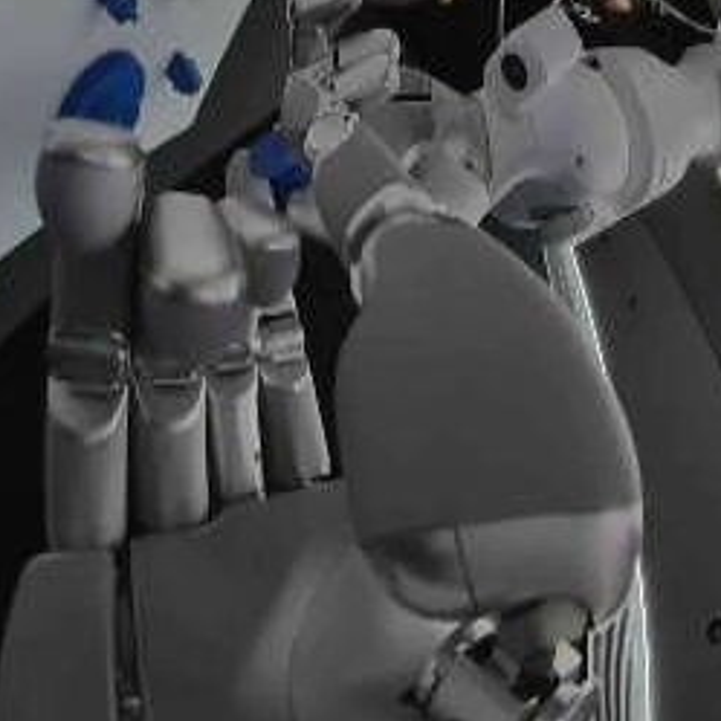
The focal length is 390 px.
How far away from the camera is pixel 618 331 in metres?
2.04

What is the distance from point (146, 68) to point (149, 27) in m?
0.03

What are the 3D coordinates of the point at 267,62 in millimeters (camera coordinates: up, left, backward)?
(284, 110, -399)

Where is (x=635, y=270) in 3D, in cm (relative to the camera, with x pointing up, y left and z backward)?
(33.6, -159.7, -193.1)

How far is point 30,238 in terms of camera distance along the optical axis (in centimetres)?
20.1

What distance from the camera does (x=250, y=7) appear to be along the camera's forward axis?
258 mm

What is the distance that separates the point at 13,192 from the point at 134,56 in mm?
95

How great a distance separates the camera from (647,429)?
188.1cm

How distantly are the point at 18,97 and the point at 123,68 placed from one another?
0.196ft

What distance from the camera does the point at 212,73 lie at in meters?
0.29

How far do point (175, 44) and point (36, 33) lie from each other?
123 millimetres

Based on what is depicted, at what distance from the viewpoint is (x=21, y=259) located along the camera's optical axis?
0.21 metres

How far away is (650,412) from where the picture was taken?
1871 millimetres

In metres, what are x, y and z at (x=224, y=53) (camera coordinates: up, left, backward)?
(0.214, 0.120, -0.283)

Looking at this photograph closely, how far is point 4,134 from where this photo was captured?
0.384 feet

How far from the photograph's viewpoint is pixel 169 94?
0.798 feet
